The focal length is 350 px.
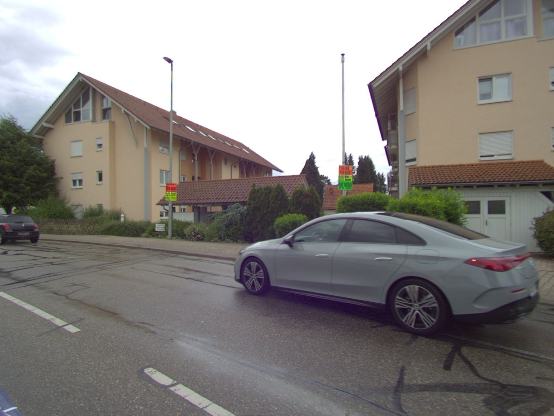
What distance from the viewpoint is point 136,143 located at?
91.6 ft

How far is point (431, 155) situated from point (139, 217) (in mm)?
21764

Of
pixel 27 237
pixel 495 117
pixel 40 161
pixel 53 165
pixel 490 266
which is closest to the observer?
pixel 490 266

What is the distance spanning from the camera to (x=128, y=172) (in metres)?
28.2

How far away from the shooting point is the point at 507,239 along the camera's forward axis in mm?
3767

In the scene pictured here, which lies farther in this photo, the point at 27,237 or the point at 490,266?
the point at 27,237

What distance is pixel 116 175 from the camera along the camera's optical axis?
28680mm

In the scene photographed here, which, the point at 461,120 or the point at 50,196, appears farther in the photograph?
the point at 50,196

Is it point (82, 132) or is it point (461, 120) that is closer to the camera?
point (461, 120)

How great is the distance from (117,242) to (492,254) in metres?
16.5

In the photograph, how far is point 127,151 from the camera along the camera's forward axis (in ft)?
92.8

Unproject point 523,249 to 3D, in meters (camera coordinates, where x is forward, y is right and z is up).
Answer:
(3.63, 2.47, -0.40)

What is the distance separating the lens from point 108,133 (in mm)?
28235

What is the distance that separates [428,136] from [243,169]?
3166cm

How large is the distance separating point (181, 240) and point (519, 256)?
14984mm

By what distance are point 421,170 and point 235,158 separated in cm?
2970

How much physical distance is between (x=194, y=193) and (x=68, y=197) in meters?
16.3

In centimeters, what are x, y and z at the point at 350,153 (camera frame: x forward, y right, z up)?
(7867, 1633, 1196)

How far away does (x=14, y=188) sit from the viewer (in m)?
26.4

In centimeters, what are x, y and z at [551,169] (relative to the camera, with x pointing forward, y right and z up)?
(1306, 983, 133)

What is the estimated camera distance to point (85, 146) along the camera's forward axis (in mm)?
29020

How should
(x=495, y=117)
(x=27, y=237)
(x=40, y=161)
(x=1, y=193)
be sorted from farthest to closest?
1. (x=40, y=161)
2. (x=1, y=193)
3. (x=495, y=117)
4. (x=27, y=237)

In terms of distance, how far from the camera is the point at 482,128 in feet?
58.5
